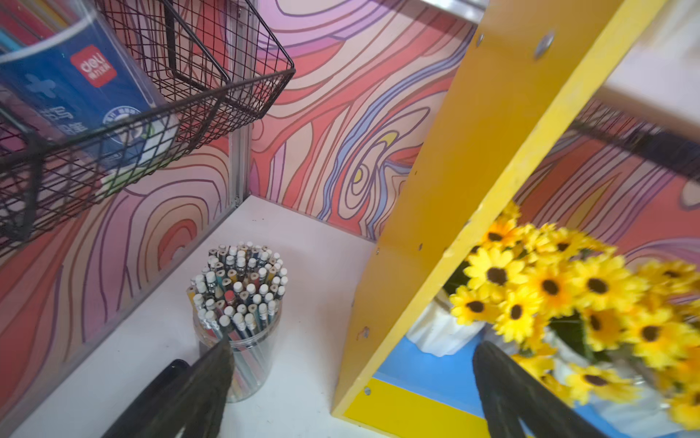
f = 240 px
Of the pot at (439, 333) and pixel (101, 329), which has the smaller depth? the pot at (439, 333)
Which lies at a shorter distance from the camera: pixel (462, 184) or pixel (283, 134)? pixel (462, 184)
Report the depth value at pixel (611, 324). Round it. about 19 centimeters
